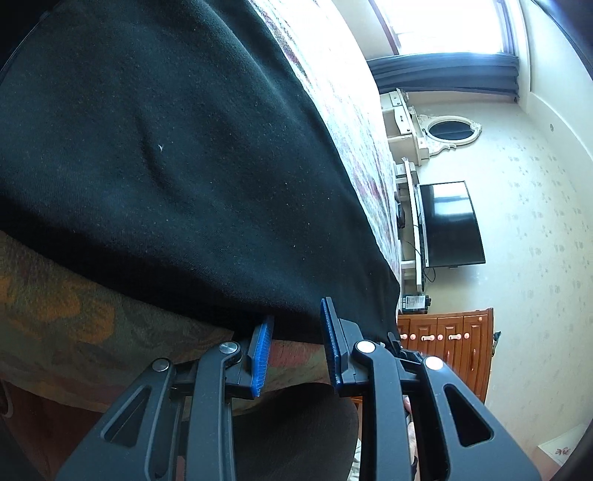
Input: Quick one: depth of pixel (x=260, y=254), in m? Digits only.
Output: 0.108
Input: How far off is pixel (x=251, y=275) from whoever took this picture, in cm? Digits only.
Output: 9.6
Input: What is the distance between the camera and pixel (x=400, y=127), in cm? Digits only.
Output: 200.2
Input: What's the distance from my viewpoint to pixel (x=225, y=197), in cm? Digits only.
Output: 9.6
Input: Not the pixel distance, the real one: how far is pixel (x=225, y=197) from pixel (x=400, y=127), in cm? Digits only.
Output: 255.7
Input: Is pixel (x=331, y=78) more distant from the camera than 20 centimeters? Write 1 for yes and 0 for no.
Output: 1
